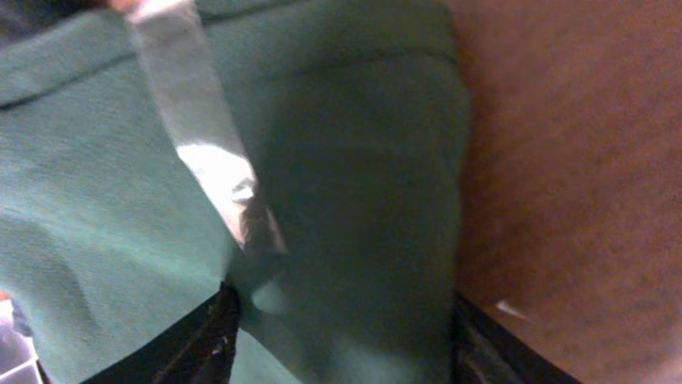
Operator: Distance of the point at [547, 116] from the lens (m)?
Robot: 0.075 m
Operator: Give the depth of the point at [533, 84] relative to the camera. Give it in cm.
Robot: 7.5 cm
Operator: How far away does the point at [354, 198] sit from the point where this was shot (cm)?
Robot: 8.9 cm
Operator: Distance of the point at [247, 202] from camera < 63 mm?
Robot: no
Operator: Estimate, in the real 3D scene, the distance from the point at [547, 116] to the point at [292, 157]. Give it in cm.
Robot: 6.1 cm
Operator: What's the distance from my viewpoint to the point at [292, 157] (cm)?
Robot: 9.4 cm
